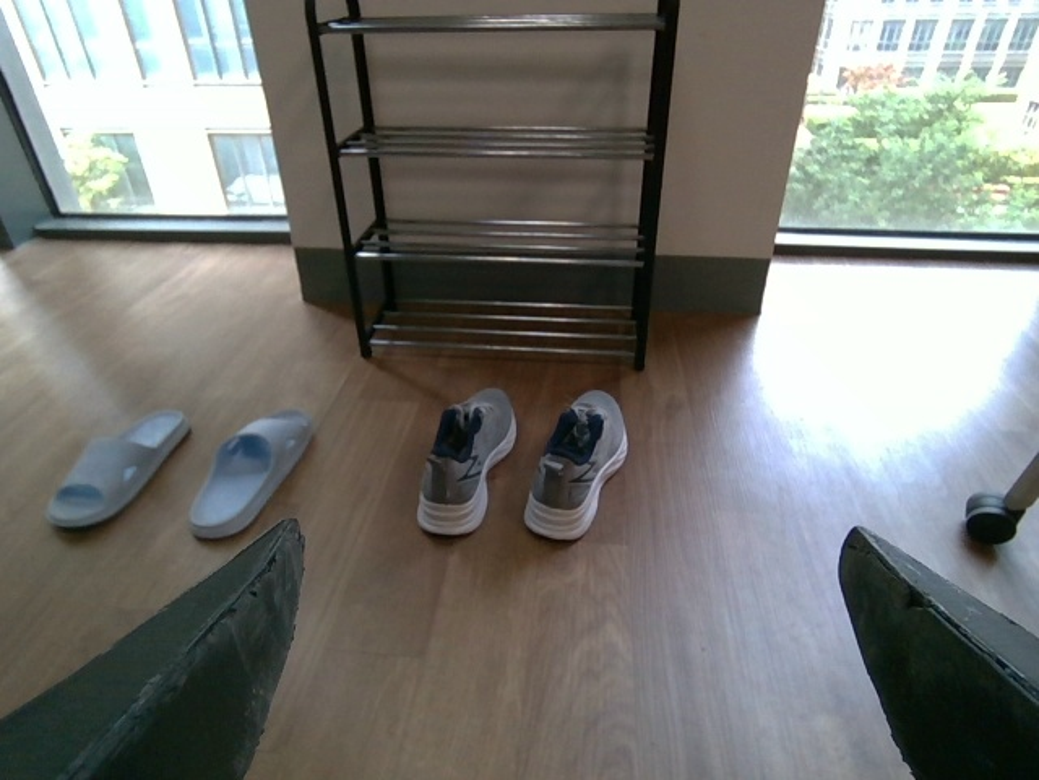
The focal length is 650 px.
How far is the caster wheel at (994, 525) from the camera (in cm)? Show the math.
True size ~ 6.0 cm
Edge pixels: (994, 494), (994, 543)
Size in the image = 543 - 494 = 49 px
Distance from the camera = focal length * true size / size in the image = 650 * 6.0 / 49 = 79.6 cm
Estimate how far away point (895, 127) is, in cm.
156.9
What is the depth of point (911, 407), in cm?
103.6
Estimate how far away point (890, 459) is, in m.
0.927
